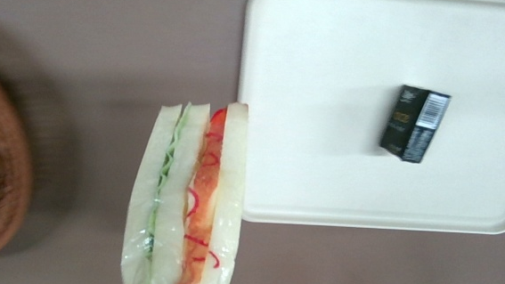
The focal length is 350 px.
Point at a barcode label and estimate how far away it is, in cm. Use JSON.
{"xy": [435, 107], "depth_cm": 34.0}
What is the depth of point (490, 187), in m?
0.433
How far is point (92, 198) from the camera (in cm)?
42.1
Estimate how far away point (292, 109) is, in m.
0.388
